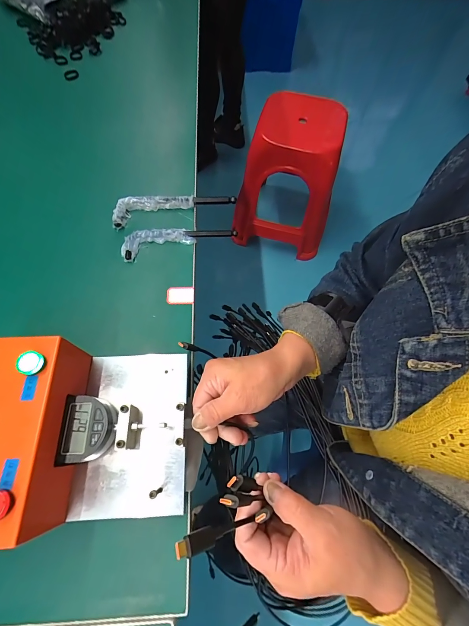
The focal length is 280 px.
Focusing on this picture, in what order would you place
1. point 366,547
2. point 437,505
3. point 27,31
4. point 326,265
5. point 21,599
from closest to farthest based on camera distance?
point 437,505
point 366,547
point 21,599
point 27,31
point 326,265

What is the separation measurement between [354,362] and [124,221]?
0.358 metres

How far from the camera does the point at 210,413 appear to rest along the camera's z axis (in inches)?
10.06

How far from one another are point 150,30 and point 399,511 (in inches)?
39.25

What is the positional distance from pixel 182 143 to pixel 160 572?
62.0cm

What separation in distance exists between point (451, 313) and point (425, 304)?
2.6 cm

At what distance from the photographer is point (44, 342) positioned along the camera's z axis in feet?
0.817

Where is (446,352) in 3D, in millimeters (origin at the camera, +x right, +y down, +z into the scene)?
(136, 25, 182)

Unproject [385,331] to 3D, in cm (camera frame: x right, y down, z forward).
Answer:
(12.3, 1.5, 23.3)

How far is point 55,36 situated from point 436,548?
1.006m

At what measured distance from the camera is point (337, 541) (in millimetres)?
194

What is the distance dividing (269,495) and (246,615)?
184mm

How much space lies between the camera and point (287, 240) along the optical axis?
4.008 feet

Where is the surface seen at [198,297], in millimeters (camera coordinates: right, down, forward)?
(-208, -92, 1659)

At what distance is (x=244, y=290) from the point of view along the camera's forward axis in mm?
1669

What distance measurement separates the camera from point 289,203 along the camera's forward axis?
1535mm

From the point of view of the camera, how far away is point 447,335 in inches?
7.20

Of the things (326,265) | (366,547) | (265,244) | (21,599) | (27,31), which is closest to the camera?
(366,547)

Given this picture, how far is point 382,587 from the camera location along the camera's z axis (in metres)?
0.201

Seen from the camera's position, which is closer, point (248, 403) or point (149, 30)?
point (248, 403)

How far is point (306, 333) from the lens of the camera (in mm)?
301

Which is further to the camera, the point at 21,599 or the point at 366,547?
the point at 21,599
